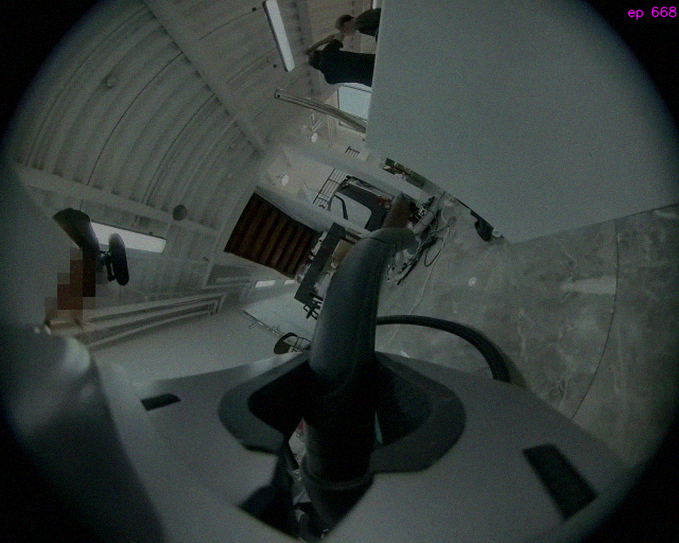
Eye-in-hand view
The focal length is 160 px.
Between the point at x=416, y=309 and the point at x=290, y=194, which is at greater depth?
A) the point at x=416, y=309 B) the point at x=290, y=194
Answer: B)
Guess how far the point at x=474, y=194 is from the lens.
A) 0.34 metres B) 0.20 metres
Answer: A)
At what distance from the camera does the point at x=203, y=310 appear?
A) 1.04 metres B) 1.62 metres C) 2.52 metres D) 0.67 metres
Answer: C)
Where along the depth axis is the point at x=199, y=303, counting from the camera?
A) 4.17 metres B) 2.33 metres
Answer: B)
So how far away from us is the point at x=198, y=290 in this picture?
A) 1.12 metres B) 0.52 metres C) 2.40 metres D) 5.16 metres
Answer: C)
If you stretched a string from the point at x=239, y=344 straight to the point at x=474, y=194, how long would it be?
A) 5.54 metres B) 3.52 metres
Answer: B)
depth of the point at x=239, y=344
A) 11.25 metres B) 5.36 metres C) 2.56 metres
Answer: C)
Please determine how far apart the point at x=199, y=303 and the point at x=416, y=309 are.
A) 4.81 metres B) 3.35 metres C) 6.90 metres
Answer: B)
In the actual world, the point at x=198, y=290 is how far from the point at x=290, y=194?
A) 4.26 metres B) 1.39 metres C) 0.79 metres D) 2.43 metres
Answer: D)
